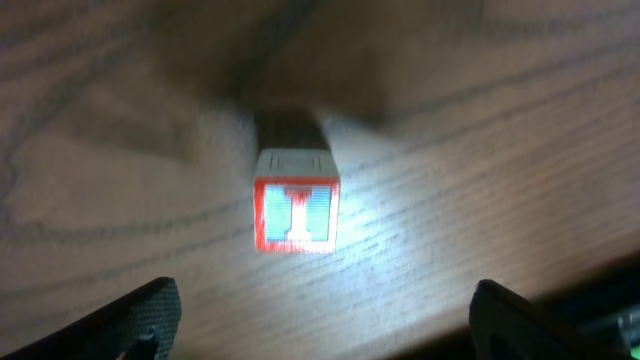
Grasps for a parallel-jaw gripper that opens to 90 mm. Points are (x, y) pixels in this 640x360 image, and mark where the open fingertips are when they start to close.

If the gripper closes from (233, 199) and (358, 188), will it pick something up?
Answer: Yes

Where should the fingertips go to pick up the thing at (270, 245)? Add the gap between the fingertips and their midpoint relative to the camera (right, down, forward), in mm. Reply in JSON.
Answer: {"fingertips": [[233, 189], [357, 188]], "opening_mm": 51, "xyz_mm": [-11, 4, 133]}

